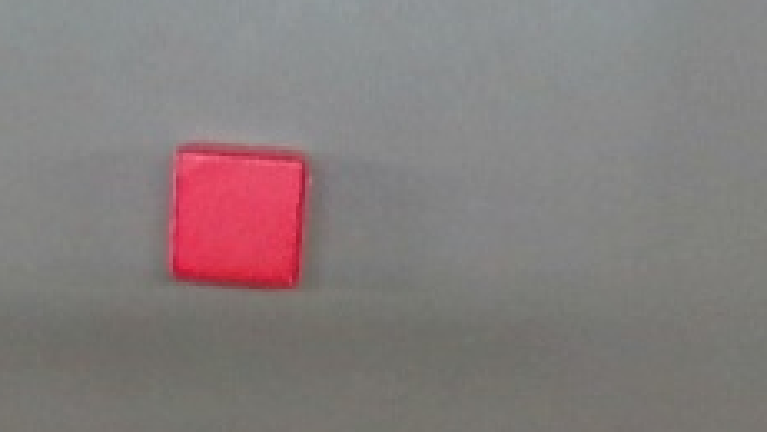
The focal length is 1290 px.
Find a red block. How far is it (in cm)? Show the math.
Position in the image: (240, 197)
Edge pixels: (235, 283), (242, 146)
Span in the image = √((242 − 235)² + (283 − 146)²) = 137 px
Physical span ≈ 5.0 cm
Distance = focal length × physical span ÷ span in the image = 1290 × 5.0 ÷ 137 = 47.1 cm
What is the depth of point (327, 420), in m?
0.553
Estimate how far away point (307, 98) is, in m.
0.519
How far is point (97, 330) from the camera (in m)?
0.542
